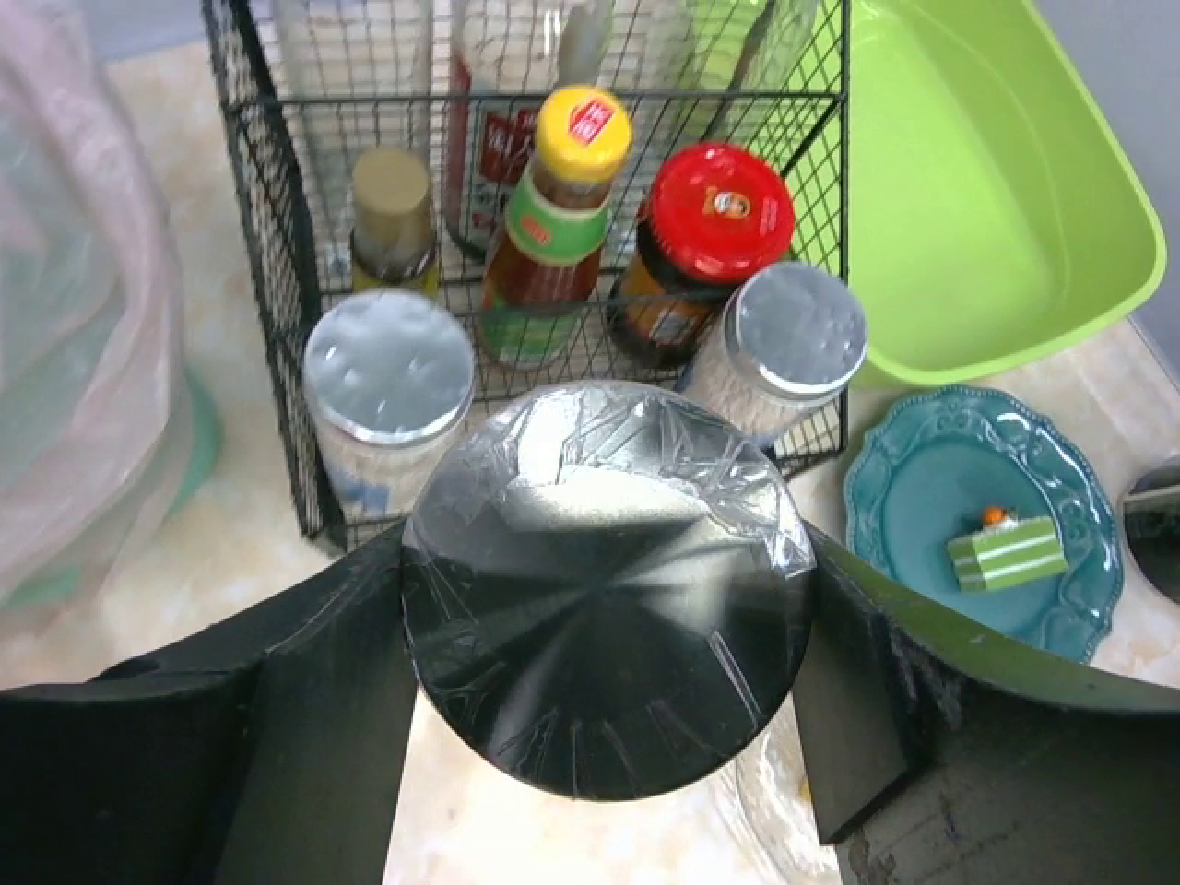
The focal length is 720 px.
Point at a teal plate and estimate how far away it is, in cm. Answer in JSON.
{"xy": [955, 450], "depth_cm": 49.4}
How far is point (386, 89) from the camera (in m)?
0.275
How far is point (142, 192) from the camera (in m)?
0.196
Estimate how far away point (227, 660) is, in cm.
7.7
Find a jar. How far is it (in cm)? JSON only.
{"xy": [719, 212], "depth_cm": 31.2}
